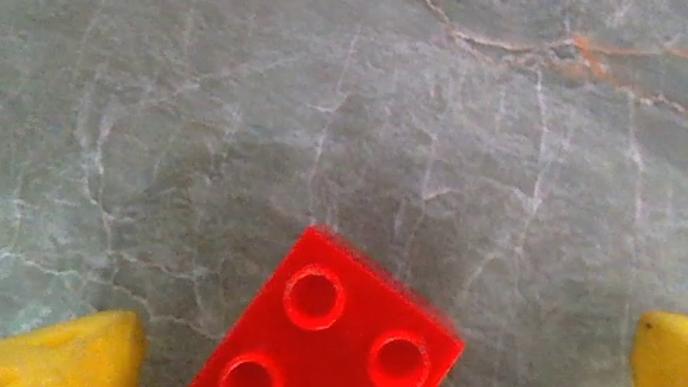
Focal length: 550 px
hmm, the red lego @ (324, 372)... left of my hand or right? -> left
